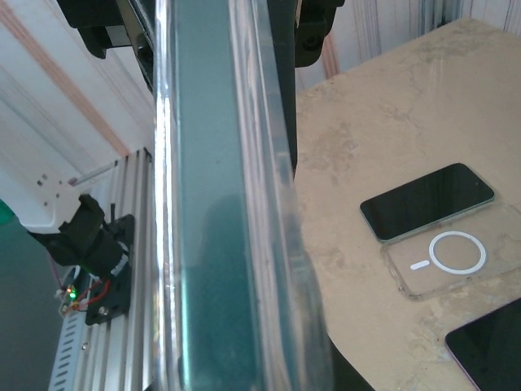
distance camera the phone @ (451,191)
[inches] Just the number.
15.8

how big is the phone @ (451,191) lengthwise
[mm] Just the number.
147

